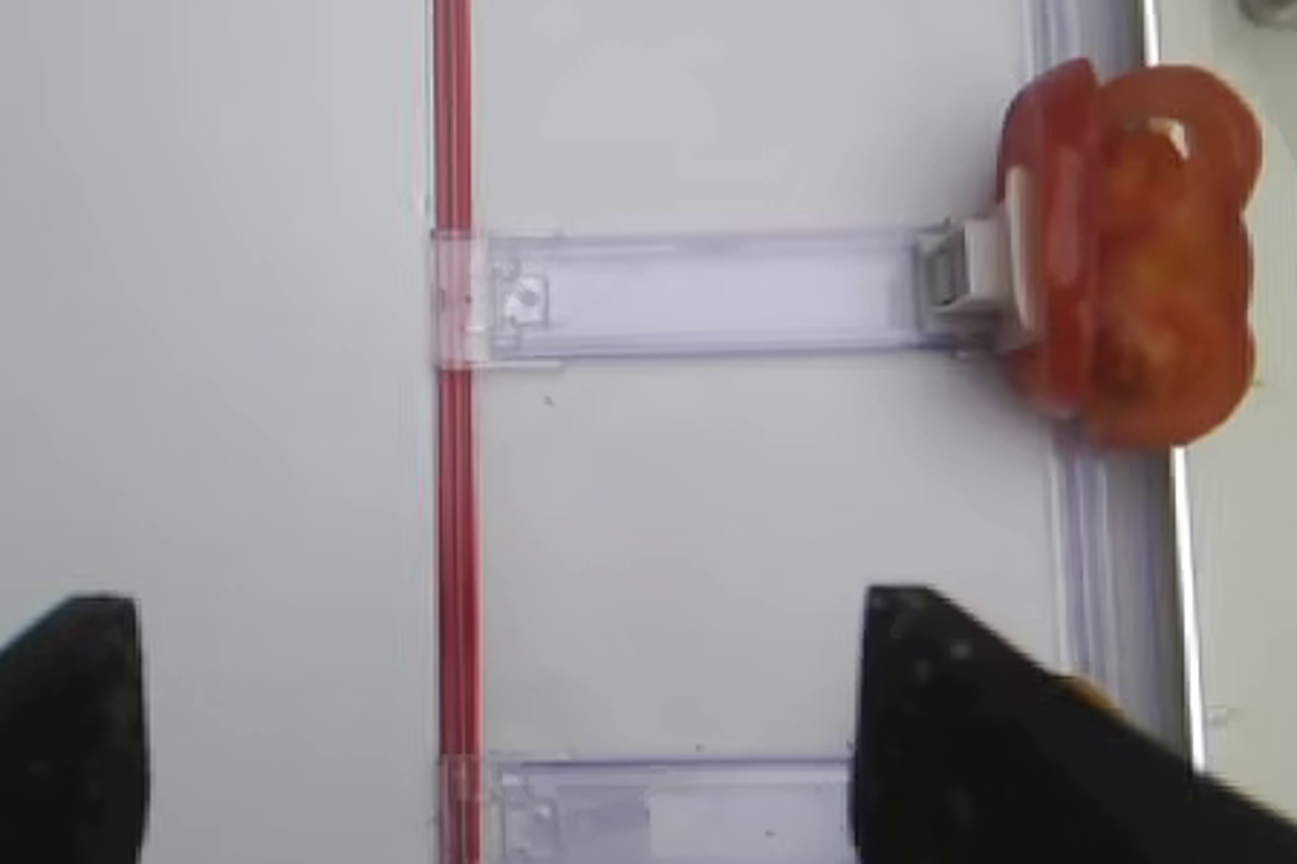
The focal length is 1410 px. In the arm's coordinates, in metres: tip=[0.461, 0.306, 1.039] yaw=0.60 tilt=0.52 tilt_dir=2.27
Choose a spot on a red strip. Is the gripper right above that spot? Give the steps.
Red strip: pixel (460, 582)
Spot straight below the gripper: (540, 611)
Gap right in the image ≈ -0.022 m
Gap up in the image ≈ 0.007 m
Image right, in the arm's axes = (cos(yaw), sin(yaw)) = (cos(0.60), sin(0.60)) = (0.825, 0.565)
Image up, in the arm's axes = (-sin(yaw), cos(yaw)) = (-0.565, 0.825)
Move = gap right × image right + gap up × image up = -0.022 × (0.825, 0.565) + 0.007 × (-0.565, 0.825) = (-0.022, -0.007) m
Target = tip + move = (0.461, 0.306) + (-0.022, -0.007) = (0.439, 0.299) m
Distance to move = √((-0.022)² + (-0.007)²) = 0.023 m
Lined up (within 0.02 m)? 0.023 ≥ 0.02, so no
